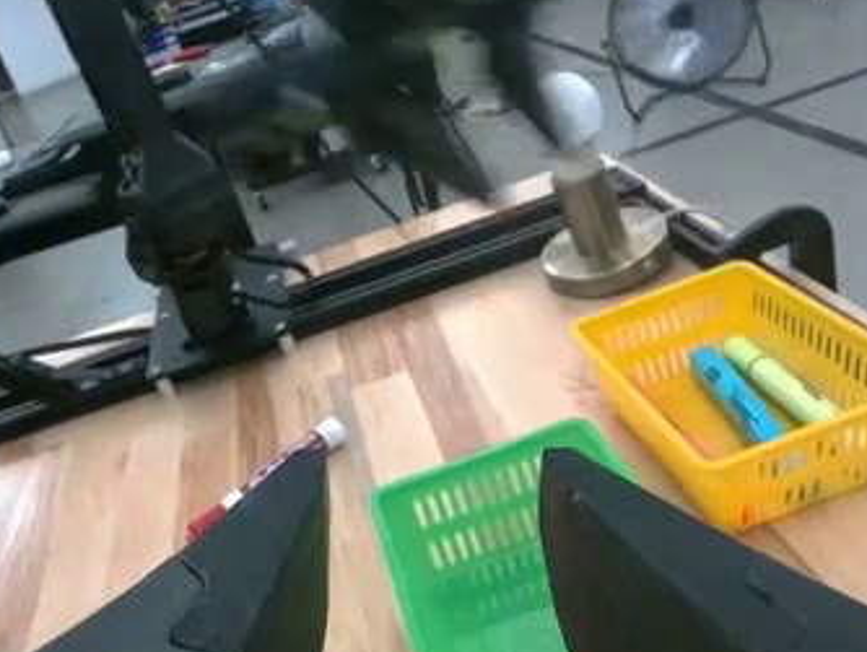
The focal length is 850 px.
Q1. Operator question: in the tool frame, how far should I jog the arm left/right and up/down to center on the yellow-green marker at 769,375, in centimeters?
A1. You'd move 21.0 cm to the right and 12.3 cm down.

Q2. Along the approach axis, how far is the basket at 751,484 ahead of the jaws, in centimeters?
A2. 22.7 cm from the fingertips.

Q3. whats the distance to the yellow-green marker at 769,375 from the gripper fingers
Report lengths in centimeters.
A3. Something like 39.7 cm.

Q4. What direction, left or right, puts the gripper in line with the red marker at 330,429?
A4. Confirmed: left.

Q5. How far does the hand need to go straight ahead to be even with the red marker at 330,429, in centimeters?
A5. Close to 39.5 cm.

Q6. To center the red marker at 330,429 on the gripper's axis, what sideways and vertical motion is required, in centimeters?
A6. In the gripper's own frame, pointing the fingers straight at the red marker at 330,429 calls for a shift of 2.6 cm to the left and 19.7 cm down.

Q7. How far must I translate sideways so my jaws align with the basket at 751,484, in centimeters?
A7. Roughly 16.4 cm to the right.

